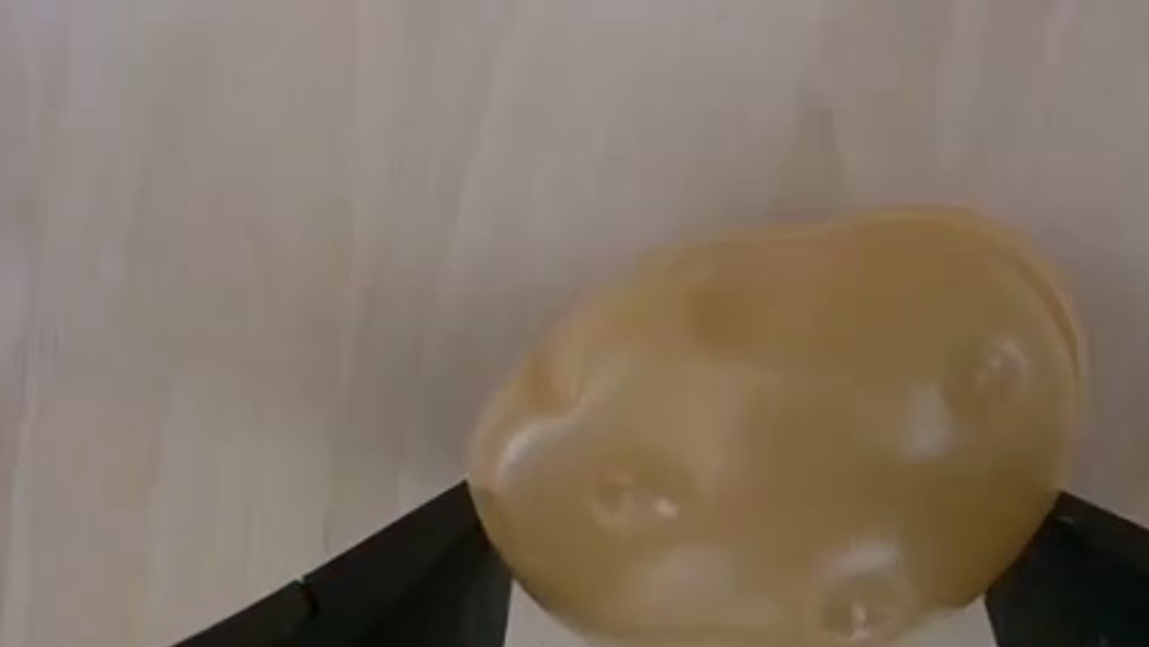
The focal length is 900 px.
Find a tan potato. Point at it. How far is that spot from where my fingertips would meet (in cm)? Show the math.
Where the fingertips would meet: pixel (724, 508), depth ≈ 11.0 cm
Tan potato: pixel (772, 440), depth ≈ 8.1 cm
Ahead = object depth - fingertip depth = 8.1 - 11.0 = -2.9 cm
Right of the fingertips ≈ 0.2 cm
Down from the fingertips ≈ -1.1 cm
Total distance = sqrt(ahead^2 + right^2 + down^2) = sqrt((-2.9)^2 + 0.2^2 + (-1.1)^2) = 3.1 cm
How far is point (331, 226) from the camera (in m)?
0.11
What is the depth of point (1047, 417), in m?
0.08
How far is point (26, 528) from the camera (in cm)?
11.8
